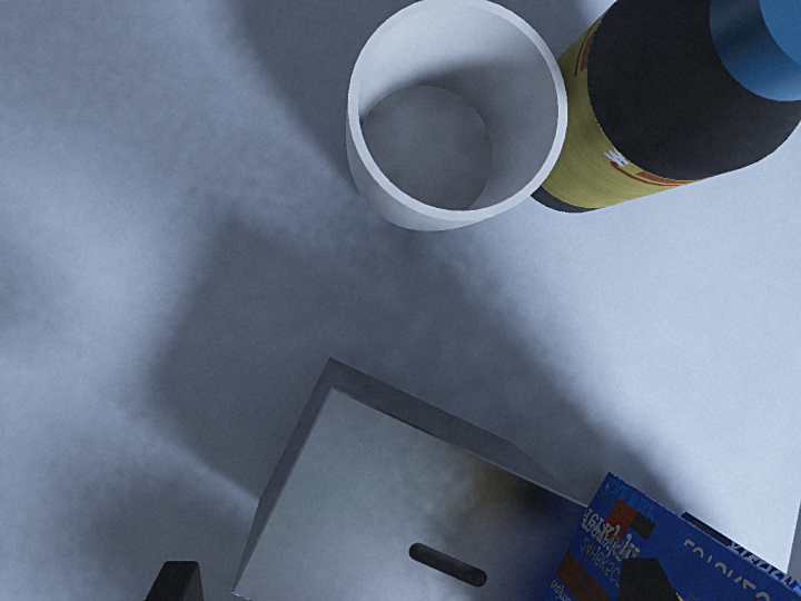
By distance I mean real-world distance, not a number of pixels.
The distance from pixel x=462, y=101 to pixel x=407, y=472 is 12.2 cm.
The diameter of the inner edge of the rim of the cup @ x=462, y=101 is 4.9 cm.
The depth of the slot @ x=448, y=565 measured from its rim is 0.6 cm.
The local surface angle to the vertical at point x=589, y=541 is 0 deg.
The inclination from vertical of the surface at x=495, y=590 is 90 deg.
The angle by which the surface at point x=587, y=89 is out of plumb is 1 deg.
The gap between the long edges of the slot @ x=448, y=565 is 0.4 cm.
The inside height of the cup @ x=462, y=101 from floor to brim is 5.4 cm.
